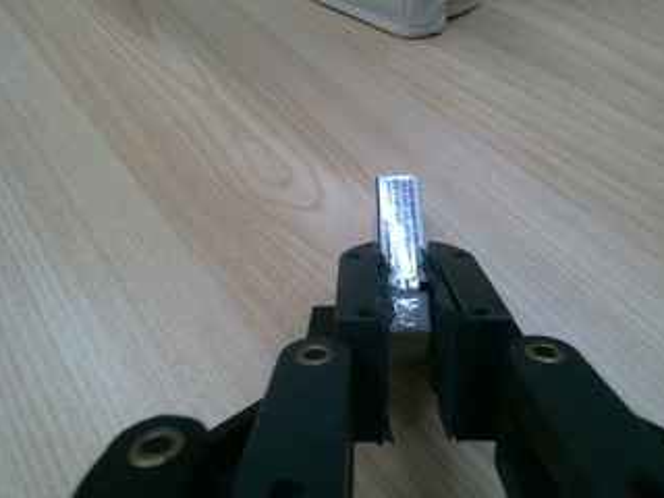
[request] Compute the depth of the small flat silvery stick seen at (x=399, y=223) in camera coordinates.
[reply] 93 millimeters
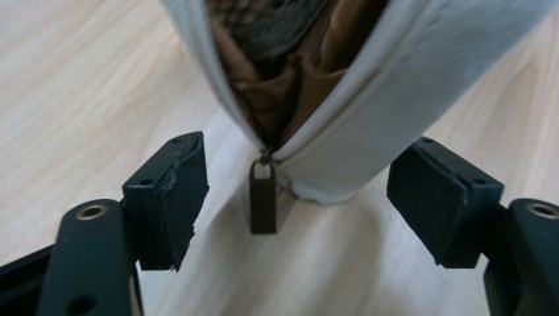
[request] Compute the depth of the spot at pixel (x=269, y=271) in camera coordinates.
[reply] 103 millimeters
